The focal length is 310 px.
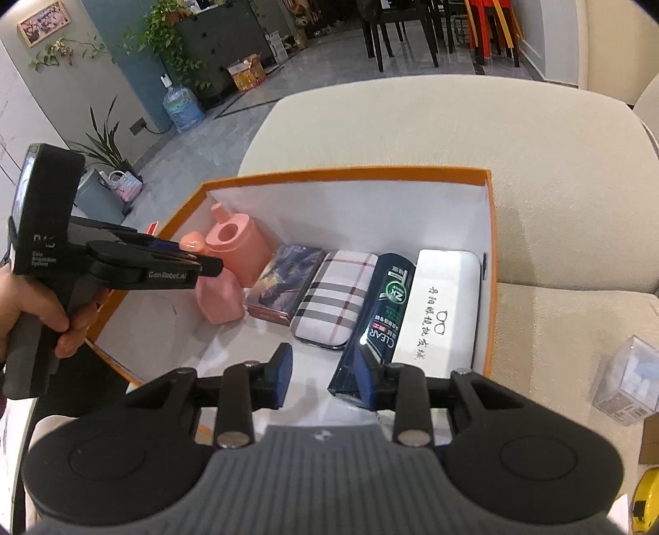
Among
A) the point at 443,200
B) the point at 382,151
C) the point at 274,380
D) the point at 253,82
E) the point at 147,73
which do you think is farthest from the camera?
the point at 253,82

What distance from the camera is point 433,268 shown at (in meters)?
0.269

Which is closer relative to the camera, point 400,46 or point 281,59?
point 400,46

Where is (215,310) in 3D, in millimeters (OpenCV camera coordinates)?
(-121, 34, 311)

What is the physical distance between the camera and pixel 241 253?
0.336m

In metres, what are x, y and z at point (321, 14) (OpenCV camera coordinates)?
(-0.112, -4.440, 3.729)

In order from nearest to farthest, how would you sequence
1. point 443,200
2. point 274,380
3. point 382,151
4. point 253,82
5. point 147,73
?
point 274,380
point 443,200
point 382,151
point 147,73
point 253,82

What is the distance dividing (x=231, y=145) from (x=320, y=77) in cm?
103.9

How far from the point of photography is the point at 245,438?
0.184 feet

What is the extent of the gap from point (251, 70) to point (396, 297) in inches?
124.61

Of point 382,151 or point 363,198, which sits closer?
point 363,198

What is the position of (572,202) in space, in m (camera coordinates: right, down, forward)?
(0.274, -0.085, 0.256)

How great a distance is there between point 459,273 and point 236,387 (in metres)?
0.231

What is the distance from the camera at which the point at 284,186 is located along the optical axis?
11.46 inches

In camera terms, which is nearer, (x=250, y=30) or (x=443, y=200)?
(x=443, y=200)

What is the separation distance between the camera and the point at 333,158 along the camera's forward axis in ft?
1.249

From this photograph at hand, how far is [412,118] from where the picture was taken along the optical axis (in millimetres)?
352

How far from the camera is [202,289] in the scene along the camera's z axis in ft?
0.977

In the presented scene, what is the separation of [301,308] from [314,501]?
276 millimetres

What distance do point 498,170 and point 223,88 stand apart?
310.6cm

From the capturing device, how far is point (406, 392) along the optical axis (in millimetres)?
79

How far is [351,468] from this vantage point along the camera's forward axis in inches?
1.88

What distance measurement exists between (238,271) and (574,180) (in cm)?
41.2
